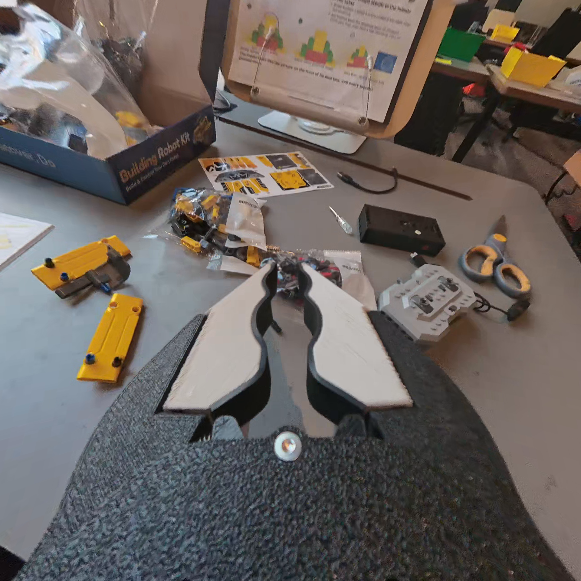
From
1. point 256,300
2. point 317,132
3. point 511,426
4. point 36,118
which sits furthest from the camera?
point 317,132

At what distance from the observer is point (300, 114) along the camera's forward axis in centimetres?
42.9

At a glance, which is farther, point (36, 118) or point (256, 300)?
point (36, 118)

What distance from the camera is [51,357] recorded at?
0.185m

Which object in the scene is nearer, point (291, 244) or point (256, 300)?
point (256, 300)

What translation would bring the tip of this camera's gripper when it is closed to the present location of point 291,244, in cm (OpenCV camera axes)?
(0.1, -4.4, 15.2)

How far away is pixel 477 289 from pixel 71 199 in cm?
50.9

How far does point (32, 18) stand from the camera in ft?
0.830

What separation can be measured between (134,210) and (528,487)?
45.6 cm

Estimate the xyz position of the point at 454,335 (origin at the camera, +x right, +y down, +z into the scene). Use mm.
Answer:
(170, 46, 253)

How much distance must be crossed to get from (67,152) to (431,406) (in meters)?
0.391

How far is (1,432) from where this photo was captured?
0.154m

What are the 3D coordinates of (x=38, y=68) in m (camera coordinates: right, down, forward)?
(-0.240, -0.211, 0.232)

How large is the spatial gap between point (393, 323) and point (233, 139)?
0.446 m

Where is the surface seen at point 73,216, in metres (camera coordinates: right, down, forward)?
(-0.249, -0.084, 0.279)

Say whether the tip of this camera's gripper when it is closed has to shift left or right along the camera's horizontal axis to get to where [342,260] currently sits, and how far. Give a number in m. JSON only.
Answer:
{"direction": "right", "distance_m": 0.058}

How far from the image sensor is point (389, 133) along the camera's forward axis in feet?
1.396

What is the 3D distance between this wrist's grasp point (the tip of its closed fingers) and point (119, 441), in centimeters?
11.5

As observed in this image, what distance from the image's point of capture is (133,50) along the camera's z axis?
0.379m

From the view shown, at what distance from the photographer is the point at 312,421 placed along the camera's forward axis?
7.24 inches

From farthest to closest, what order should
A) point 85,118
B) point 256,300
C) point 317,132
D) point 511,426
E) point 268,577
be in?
point 317,132 > point 85,118 > point 511,426 > point 256,300 > point 268,577

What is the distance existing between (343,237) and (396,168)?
25.8 centimetres

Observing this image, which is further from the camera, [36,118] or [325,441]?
[36,118]

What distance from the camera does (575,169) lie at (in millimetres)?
457

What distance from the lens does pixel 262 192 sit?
36.7cm

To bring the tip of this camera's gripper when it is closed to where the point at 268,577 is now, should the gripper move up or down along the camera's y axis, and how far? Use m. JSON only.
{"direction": "down", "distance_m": 0.057}

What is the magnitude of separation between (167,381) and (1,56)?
1.678 ft
